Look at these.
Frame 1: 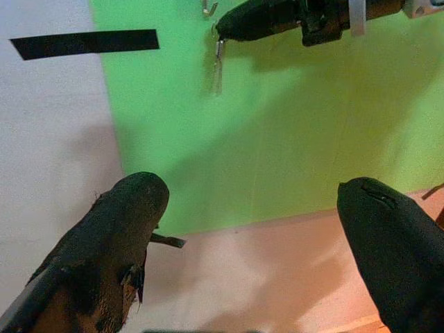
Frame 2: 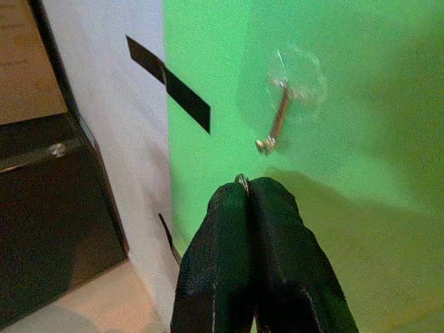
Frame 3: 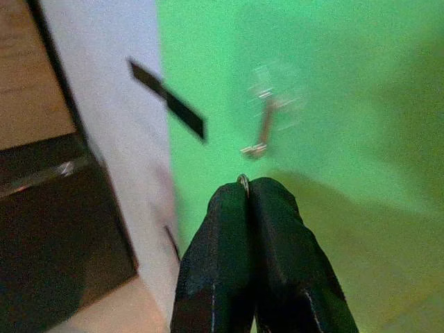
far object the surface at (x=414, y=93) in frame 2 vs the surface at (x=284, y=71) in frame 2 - The surface at (x=284, y=71) in frame 2
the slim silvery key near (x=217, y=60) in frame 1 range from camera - 28.3 centimetres
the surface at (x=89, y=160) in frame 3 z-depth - 54.1 centimetres
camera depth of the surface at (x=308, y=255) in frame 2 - 6.1 centimetres
